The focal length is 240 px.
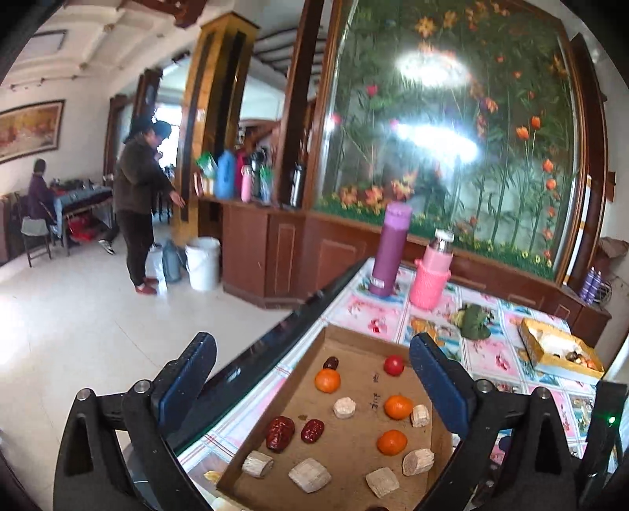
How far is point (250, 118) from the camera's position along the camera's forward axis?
4.33 meters

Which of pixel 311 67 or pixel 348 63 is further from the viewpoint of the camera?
pixel 311 67

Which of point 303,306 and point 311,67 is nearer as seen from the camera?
point 303,306

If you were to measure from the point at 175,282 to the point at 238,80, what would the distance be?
1.93 m

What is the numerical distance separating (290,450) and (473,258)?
1.37m

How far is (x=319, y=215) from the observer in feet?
4.96

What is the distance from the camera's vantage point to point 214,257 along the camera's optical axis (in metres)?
1.77

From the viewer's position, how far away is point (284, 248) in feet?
5.26

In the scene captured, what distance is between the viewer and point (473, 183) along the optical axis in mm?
1137

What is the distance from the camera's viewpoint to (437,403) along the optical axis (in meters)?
0.07

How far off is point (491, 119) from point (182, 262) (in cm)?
251.0

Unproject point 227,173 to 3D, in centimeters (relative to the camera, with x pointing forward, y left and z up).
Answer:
(158.6, 62.6, 66.0)

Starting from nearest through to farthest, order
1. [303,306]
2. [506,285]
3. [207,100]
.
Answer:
[303,306]
[506,285]
[207,100]

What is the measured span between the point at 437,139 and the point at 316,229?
3.142 feet

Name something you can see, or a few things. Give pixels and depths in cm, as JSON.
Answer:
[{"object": "shallow cardboard tray", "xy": [346, 464], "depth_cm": 18.9}, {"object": "person", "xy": [138, 204], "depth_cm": 129.7}, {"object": "red tomato", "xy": [393, 365], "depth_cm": 31.9}]

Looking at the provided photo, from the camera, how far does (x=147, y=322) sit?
1.33 metres

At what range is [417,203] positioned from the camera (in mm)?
1331

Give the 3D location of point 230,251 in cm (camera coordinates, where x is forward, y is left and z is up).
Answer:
(170.6, 60.9, 9.5)
